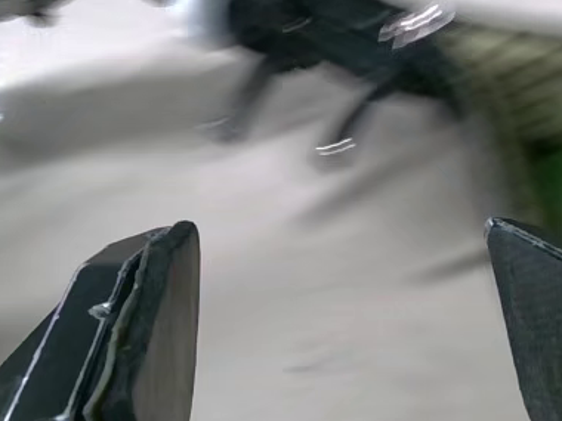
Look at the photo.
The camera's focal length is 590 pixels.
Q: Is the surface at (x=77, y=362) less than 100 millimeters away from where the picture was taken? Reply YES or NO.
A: YES
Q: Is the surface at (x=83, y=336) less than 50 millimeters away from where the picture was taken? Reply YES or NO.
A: NO
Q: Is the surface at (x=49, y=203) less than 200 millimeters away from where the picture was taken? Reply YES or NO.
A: NO
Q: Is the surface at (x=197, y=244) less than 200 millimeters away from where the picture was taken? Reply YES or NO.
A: YES
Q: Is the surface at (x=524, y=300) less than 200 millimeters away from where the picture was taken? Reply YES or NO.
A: YES
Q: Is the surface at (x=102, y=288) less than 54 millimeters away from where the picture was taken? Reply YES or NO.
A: NO
